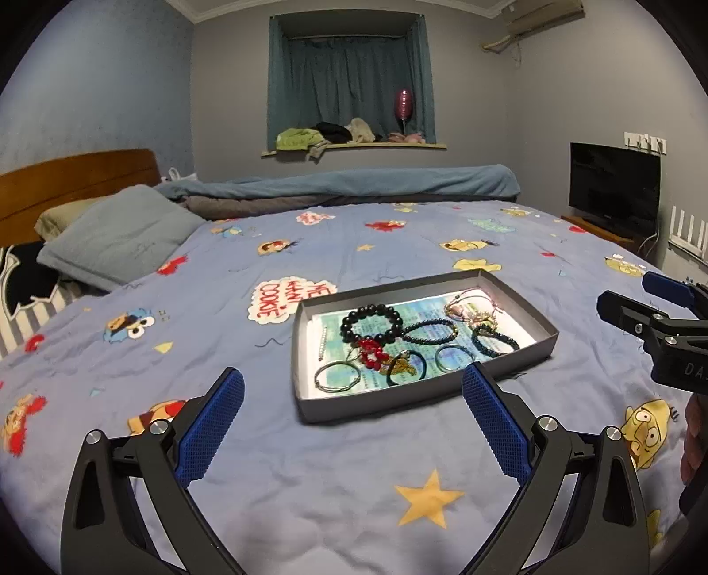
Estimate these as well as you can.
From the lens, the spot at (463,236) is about 27.2 inches away.
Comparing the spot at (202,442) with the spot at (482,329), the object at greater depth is the spot at (482,329).
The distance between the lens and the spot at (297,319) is 13.8 inches.
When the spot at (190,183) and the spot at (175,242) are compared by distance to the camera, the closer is the spot at (175,242).
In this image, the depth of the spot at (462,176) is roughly 45.8 inches.
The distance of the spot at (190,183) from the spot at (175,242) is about 21.0 inches.
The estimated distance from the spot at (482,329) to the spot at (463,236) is 17.2 inches.
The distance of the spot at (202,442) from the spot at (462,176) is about 54.3 inches.
